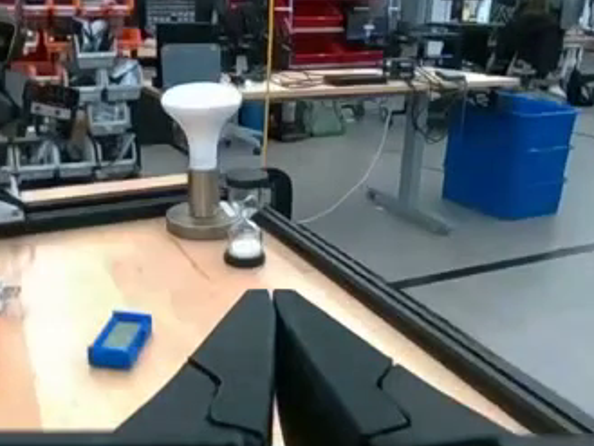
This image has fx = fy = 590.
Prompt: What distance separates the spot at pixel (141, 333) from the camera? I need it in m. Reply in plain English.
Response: Maybe 0.47 meters.

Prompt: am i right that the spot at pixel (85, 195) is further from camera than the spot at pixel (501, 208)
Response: no

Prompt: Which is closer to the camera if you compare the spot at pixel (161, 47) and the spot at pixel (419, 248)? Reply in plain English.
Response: It's the spot at pixel (161, 47).

